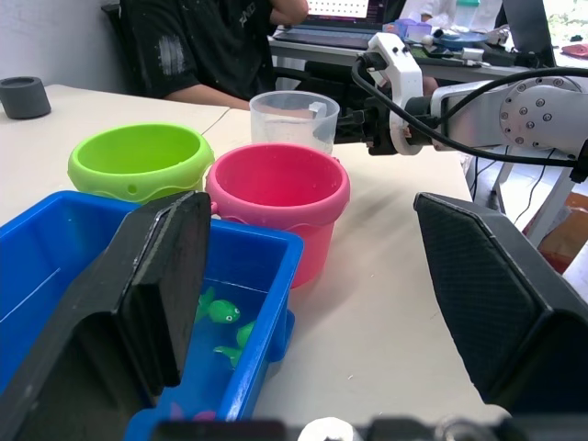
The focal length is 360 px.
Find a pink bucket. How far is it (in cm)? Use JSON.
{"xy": [288, 187], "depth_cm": 34.7}
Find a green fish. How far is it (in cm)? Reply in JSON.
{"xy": [221, 311], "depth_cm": 27.1}
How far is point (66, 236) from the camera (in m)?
0.28
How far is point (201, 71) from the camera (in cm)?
93.1
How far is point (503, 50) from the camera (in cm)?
106.3
